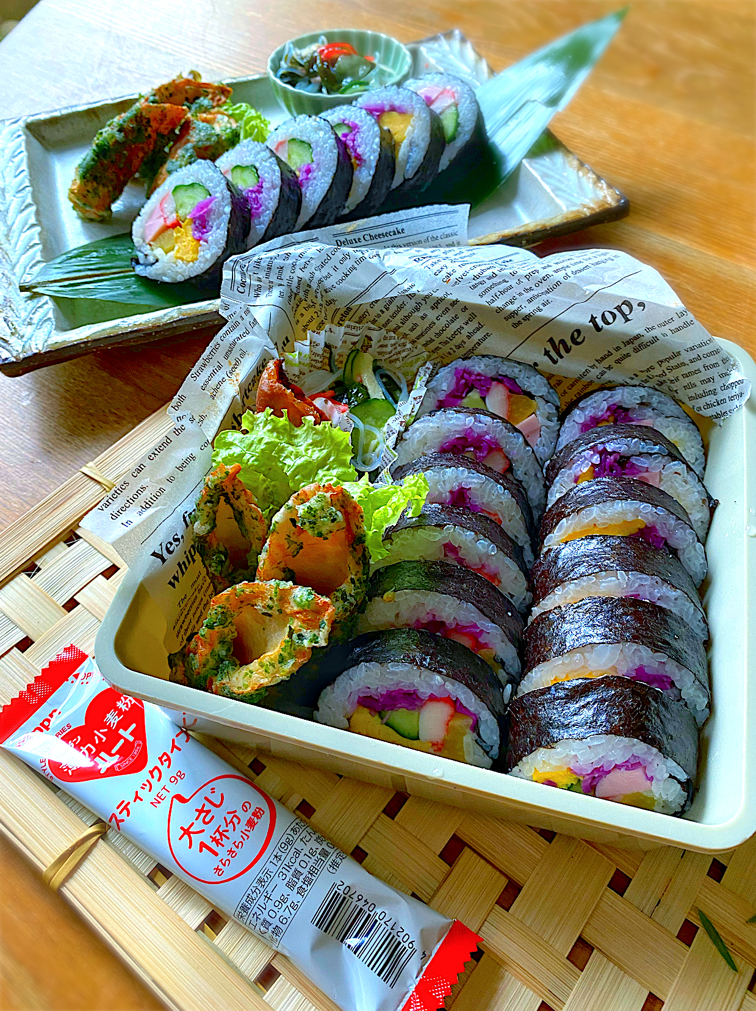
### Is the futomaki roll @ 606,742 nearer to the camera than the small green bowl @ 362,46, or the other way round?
The futomaki roll.

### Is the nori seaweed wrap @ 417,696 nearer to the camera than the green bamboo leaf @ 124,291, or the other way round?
The nori seaweed wrap.

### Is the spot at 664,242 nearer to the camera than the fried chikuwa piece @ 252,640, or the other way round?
The fried chikuwa piece @ 252,640.

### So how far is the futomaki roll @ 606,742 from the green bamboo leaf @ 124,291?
29.3 cm.

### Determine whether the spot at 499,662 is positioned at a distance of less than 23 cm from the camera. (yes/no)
No.

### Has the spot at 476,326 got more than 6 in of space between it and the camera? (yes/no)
Yes.

